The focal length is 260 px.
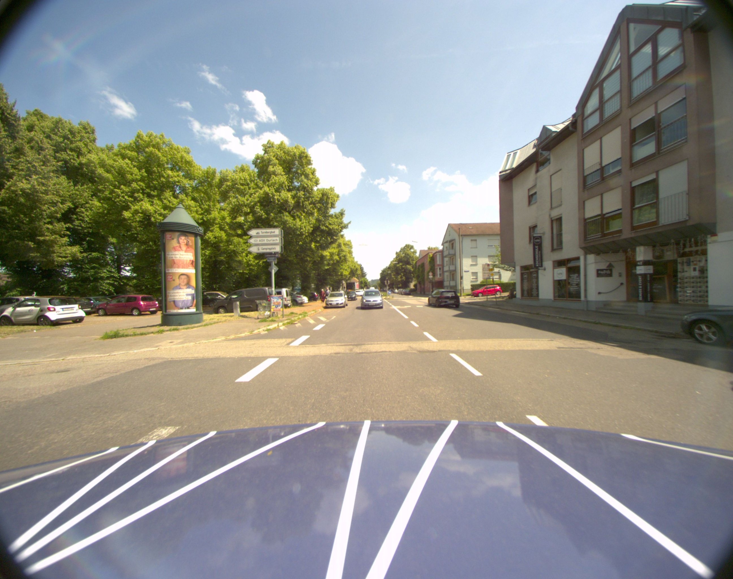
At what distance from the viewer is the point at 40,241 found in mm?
12916

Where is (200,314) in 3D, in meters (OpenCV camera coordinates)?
(-7.55, 0.99, 11.59)

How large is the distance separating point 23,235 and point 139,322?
6.33 m

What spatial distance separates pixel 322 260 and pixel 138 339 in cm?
2469

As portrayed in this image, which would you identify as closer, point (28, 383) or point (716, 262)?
point (28, 383)

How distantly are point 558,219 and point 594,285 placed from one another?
16.2 feet

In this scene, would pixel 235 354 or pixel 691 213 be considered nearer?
pixel 235 354

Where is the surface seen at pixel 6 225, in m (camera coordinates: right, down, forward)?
(-18.66, -3.44, 13.30)

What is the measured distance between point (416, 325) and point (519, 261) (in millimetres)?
13498

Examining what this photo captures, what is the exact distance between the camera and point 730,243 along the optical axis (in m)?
8.73

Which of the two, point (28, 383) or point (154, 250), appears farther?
point (154, 250)

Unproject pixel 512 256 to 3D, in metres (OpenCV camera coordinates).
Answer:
(11.87, -2.91, 21.17)

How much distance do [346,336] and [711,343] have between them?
387 inches

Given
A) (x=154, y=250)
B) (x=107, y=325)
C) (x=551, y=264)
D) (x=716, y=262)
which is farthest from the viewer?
(x=154, y=250)

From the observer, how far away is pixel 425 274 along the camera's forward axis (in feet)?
202

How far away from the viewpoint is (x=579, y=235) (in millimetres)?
14817

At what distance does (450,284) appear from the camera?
148ft

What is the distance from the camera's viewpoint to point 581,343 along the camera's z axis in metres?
7.87

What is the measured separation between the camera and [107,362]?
7.20 metres

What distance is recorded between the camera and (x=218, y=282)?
3320 cm

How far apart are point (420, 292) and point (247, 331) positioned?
58472 millimetres

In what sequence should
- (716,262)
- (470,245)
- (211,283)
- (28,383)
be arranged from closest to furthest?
(28,383) → (716,262) → (211,283) → (470,245)

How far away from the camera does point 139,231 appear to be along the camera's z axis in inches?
955
